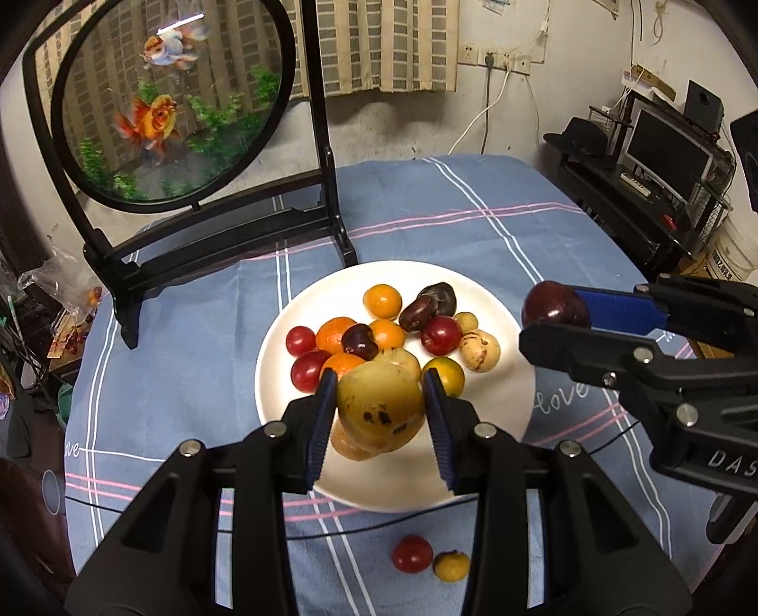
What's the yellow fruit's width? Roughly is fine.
Maybe 3 cm.
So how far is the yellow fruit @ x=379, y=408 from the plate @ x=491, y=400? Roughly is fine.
About 19 cm, straight-line.
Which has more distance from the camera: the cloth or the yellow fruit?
The cloth lies farther out.
